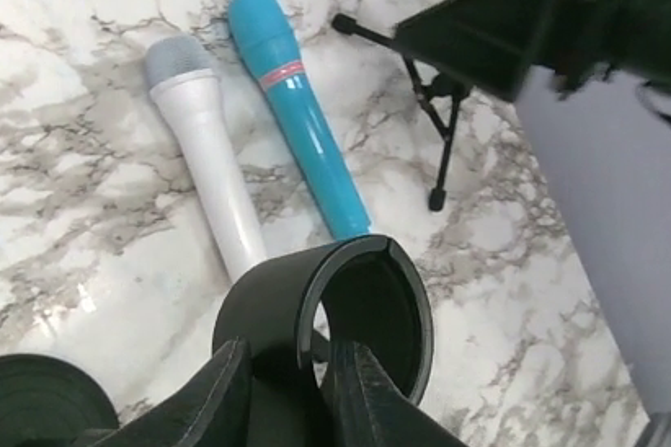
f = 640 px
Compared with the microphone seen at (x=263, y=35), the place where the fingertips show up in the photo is lower.
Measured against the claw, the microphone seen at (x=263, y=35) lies left.
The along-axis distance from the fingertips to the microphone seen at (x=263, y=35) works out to 14.3 inches.
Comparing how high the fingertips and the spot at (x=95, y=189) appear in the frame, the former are lower.
